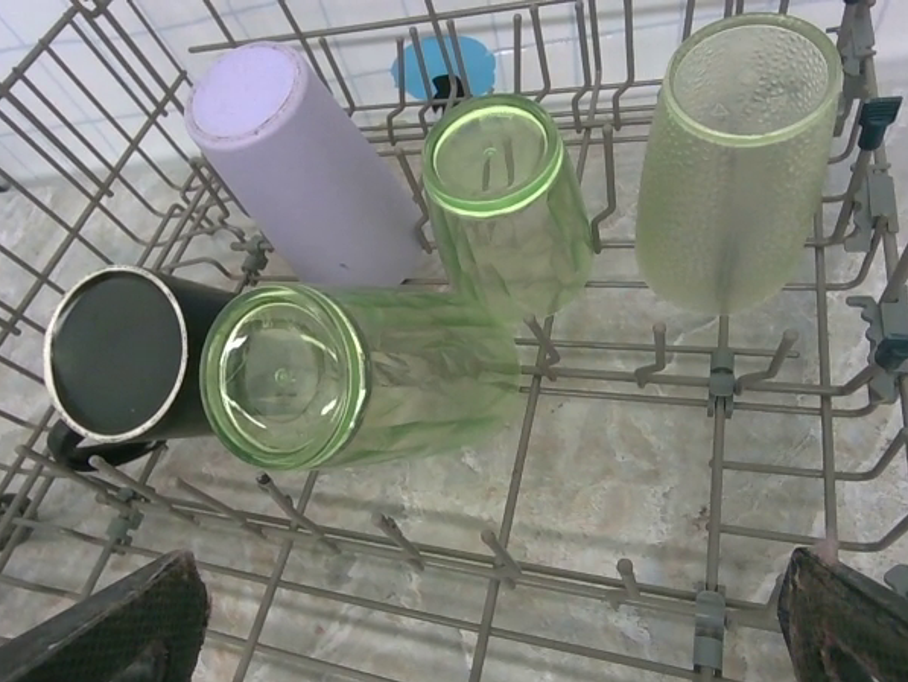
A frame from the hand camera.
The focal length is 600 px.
From the camera's view, a person staring at the lavender cup at pixel (291, 154) hears 'look at the black mug at pixel (116, 353)'. Which way do they turn, right or left? Answer: left
If I crop a thin strip at a time from the left side, which of the lavender cup at pixel (291, 154) or the black mug at pixel (116, 353) stays in the picture longer? Answer: the lavender cup
